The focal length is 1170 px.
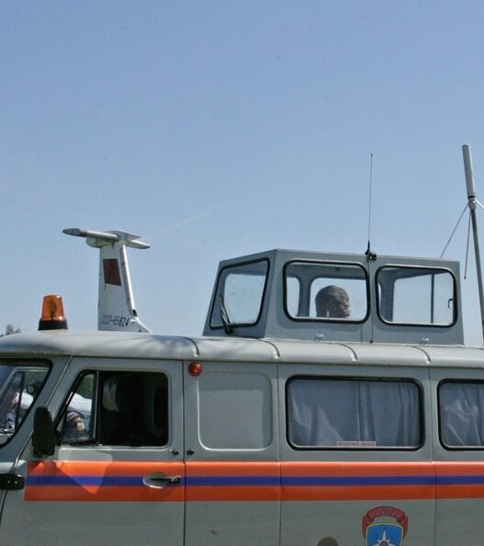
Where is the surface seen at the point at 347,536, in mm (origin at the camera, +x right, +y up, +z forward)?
(780, -1946, 8819)

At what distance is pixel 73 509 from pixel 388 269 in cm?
361

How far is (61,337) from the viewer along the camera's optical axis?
27.4ft

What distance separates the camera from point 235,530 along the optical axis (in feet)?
27.7

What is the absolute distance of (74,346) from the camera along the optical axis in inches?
324

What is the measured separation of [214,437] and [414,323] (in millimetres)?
2452

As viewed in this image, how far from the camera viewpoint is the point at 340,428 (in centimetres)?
898

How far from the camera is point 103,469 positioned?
26.7 feet

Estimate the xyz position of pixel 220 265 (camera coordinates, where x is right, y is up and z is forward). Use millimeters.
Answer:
(-191, 69, 10578)

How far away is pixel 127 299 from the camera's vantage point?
21.3 metres

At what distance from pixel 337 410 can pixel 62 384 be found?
85.2 inches

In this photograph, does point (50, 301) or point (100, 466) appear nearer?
point (100, 466)

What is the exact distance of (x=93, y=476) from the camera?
8.07 m

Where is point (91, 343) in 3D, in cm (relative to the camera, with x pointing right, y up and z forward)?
(-106, -50, 827)

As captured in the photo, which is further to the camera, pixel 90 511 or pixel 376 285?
pixel 376 285

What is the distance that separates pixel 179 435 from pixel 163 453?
0.59 feet

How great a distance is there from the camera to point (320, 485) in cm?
873

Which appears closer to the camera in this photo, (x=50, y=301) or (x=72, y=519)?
(x=72, y=519)

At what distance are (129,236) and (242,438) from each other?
11.5m

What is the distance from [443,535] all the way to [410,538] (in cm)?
28

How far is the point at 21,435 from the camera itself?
8.02m
